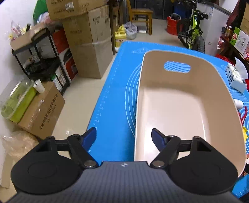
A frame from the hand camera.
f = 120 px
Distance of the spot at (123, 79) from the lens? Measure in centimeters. 38 cm
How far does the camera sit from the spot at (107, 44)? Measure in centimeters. 99 cm
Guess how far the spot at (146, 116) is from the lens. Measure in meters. 0.29 m
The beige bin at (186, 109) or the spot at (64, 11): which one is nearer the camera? The beige bin at (186, 109)
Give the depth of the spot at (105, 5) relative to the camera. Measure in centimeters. 75 cm
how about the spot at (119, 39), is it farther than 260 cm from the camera No
